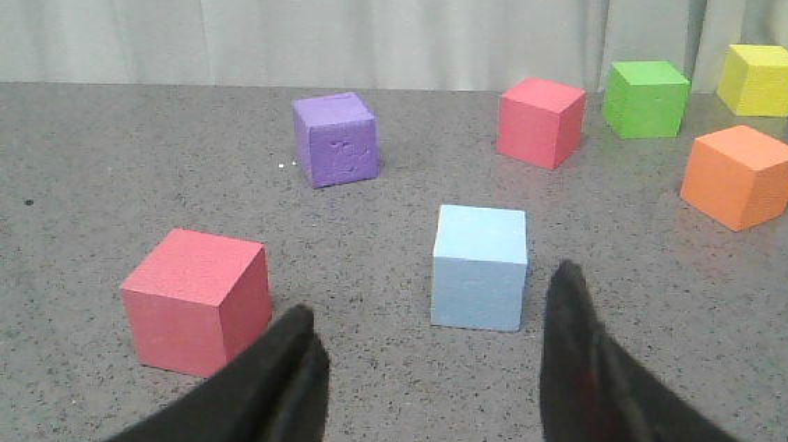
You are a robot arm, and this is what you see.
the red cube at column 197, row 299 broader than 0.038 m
Yep.
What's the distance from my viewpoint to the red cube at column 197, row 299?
Approximately 38.0 cm.
